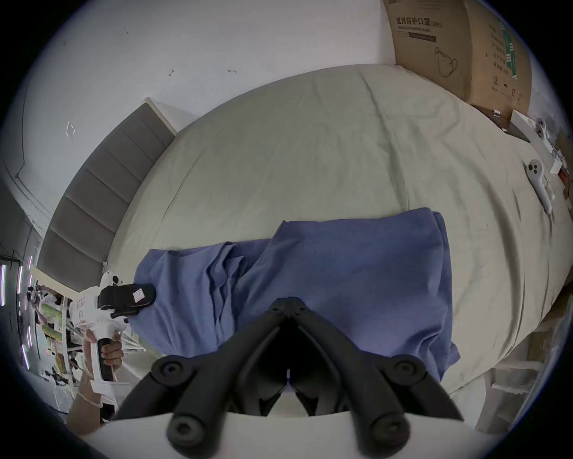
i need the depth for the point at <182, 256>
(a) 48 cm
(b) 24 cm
(b) 24 cm
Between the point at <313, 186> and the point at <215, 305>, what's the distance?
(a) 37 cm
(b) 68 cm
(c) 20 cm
(c) 20 cm
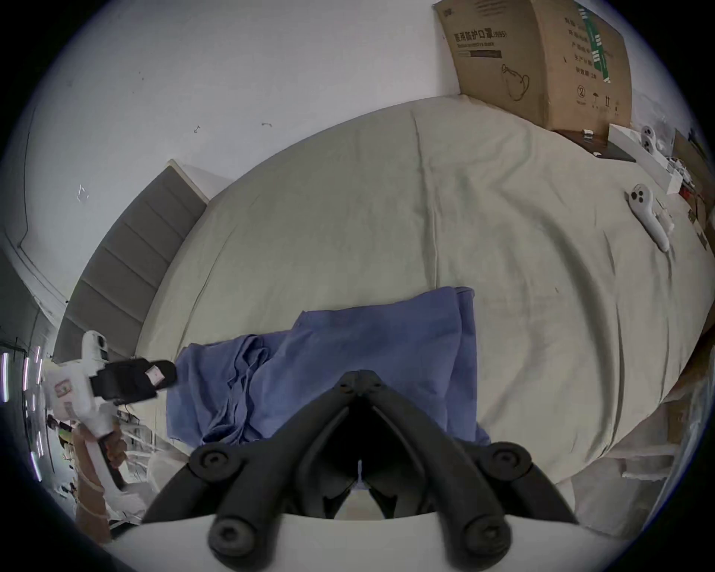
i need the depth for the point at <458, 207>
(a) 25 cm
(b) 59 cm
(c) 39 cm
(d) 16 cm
(a) 25 cm
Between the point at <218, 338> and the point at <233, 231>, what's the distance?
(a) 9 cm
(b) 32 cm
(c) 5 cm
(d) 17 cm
(b) 32 cm
